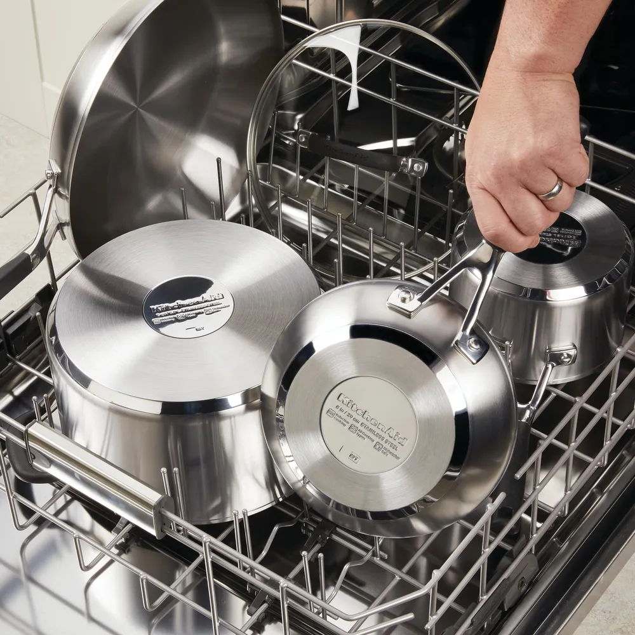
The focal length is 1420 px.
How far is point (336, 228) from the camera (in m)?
1.446
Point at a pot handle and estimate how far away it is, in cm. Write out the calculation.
Location: (360, 155)
Endpoints: (297, 140), (427, 170)
Size in the image = sqrt((427 - 297)**2 + (170 - 140)**2) = 133 px
Physical size ~ 13.0 cm
Distance = focal length * physical size / size in the image = 1420 * 13.0 / 133 = 138.8 cm
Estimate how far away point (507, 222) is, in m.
1.094
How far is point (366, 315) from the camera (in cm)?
111.5
